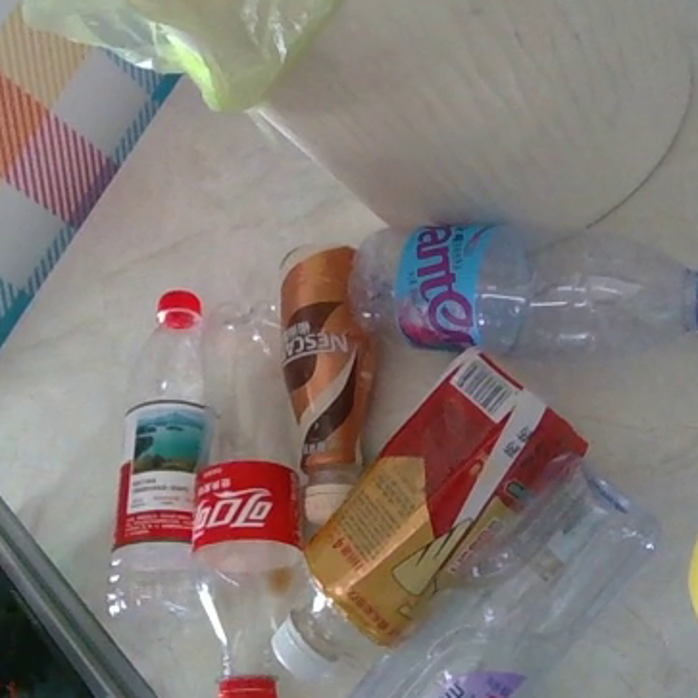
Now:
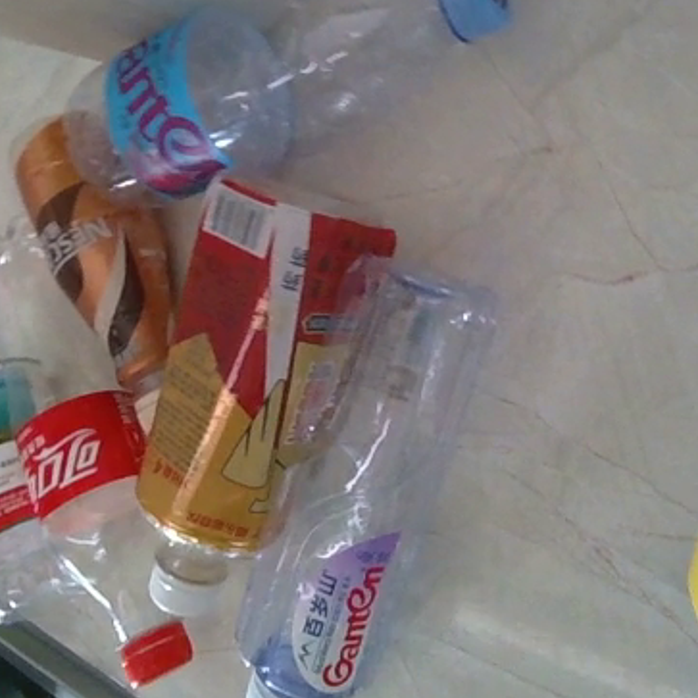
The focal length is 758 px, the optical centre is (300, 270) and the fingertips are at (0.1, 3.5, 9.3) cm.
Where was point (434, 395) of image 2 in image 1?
[574, 585]
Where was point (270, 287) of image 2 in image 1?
[494, 446]
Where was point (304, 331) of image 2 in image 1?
[503, 490]
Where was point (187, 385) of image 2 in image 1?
[391, 491]
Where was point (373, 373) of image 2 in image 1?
[527, 546]
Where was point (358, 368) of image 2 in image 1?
[520, 537]
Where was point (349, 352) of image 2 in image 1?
[518, 522]
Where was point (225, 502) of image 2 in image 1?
[383, 595]
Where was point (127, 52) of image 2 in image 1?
[430, 230]
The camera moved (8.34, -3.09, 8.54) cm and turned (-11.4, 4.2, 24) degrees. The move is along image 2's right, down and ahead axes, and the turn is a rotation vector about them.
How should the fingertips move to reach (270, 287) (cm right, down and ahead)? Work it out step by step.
Match in image 1: (494, 446)
Lens distortion: small
Corrected for the turn = (494, 446) rotated by (11.4, -4.2, -24) degrees = (457, 216)
Parallax in x = 457 - 270 = 187 px
Pixels from centre = 457 - 300 = 157 px
Depth = (focal length * move right - pixels from centre * move ahead) / parallax = (758 * 8.34 - 157 * 8.54) / 187 = (6321.72 - 1340.78) / 187 = 4980.94 / 187 = 26.6 cm
Right of the camera = (x - centre x) * depth / focal length = (270 - 300) * 26.6 / 758 = -1.1 cm
Down from the camera = (y - centre y) * depth / focal length = (287 - 270) * 26.6 / 758 = 0.6 cm
Offset = (right, down, depth) - fingertips = (-1.1, 0.6, 26.6) - (0.1, 3.5, 9.3) = (-1.2, -2.9, 17.3) cm
Is that point where the fingertips would close? no
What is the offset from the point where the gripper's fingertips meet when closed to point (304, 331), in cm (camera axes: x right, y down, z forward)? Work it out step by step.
Match in image 1: (503, 490)
Lens distortion: small
Corrected for the turn = (503, 490) rotated by (11.4, -4.2, -24) degrees = (479, 250)
Parallax in x = 479 - 304 = 175 px
Pixels from centre = 479 - 300 = 179 px
Depth = (focal length * move right - pixels from centre * move ahead) / parallax = (758 * 8.34 - 179 * 8.54) / 175 = (6321.72 - 1528.66) / 175 = 4793.06 / 175 = 27.4 cm
Right of the camera = (x - centre x) * depth / focal length = (304 - 300) * 27.4 / 758 = 0.1 cm
Down from the camera = (y - centre y) * depth / focal length = (331 - 270) * 27.4 / 758 = 2.2 cm
Offset = (right, down, depth) - fingertips = (0.1, 2.2, 27.4) - (0.1, 3.5, 9.3) = (0.0, -1.3, 18.1) cm
Is that point where the fingertips would close? no
